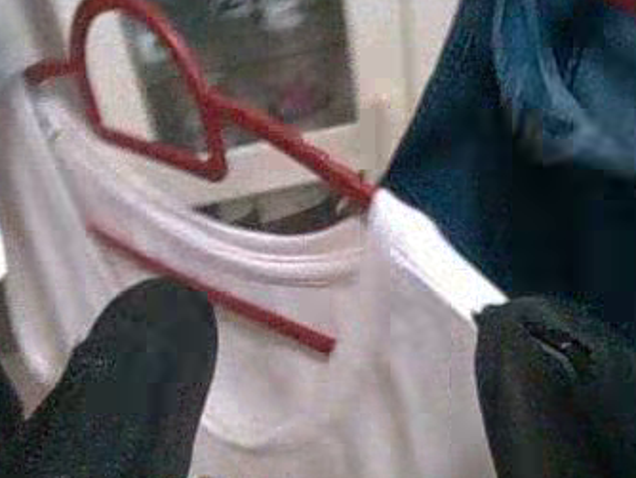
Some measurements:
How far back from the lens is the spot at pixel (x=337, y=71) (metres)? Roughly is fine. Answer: 0.91 metres from the camera.
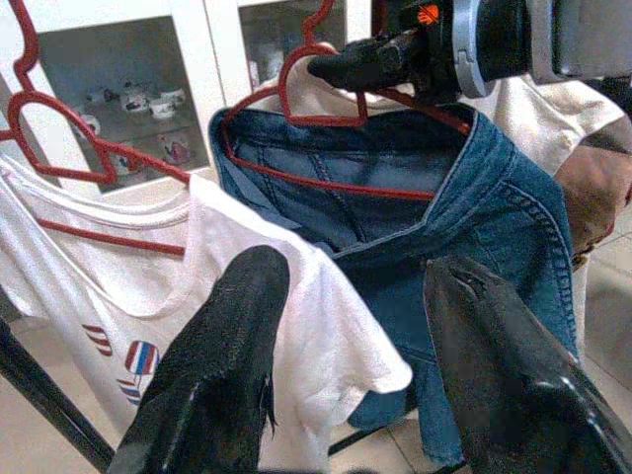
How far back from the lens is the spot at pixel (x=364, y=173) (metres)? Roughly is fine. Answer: 0.35 metres from the camera.
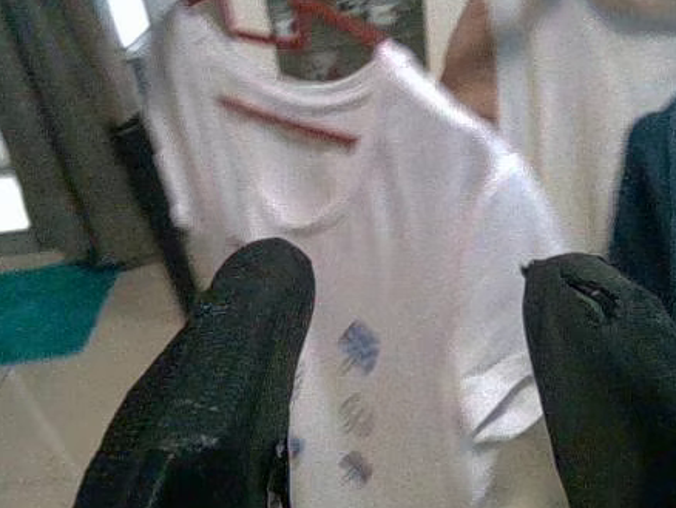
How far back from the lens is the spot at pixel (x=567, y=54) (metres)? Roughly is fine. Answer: 0.47 metres from the camera.
